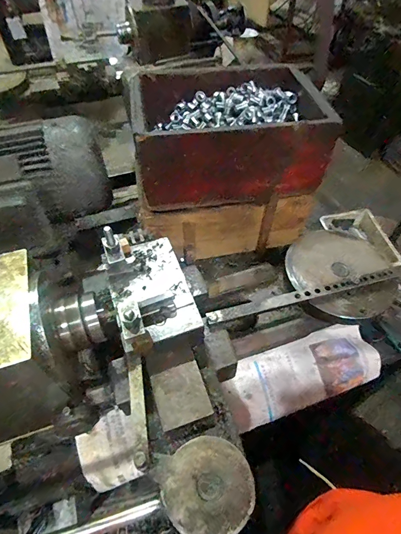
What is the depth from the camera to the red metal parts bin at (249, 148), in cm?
66.7
